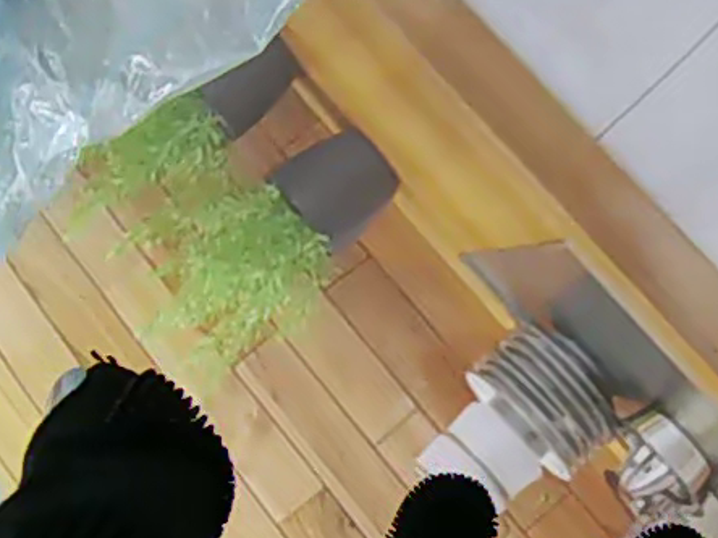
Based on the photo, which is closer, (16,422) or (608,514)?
(608,514)

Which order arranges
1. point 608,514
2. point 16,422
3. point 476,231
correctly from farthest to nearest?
1. point 16,422
2. point 476,231
3. point 608,514

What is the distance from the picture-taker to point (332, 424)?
413 mm

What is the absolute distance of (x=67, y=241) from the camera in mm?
490

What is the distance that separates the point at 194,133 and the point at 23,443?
0.171 meters

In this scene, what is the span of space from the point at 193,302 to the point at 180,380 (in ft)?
0.125

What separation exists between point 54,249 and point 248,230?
0.332 feet

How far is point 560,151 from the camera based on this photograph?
1.380 feet

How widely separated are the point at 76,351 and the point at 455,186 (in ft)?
0.651

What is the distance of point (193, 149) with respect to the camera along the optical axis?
1.591 ft

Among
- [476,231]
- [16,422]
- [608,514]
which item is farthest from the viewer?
[16,422]

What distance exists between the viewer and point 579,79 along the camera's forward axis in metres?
0.425

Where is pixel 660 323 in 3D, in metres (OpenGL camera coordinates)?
(0.134, -0.023, -0.381)

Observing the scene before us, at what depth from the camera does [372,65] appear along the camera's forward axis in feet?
1.539

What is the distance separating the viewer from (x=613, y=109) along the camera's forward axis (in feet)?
1.362

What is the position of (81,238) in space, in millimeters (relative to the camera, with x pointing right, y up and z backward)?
(-131, 12, -488)

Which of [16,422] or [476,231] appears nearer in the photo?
[476,231]

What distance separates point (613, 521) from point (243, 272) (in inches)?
8.33

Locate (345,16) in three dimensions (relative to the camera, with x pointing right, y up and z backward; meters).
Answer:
(-0.003, 0.124, -0.483)

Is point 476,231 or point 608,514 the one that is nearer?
point 608,514

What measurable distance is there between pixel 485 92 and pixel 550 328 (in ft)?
0.401

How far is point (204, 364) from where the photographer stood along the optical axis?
17.36 inches

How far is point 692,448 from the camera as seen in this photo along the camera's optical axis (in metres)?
0.358
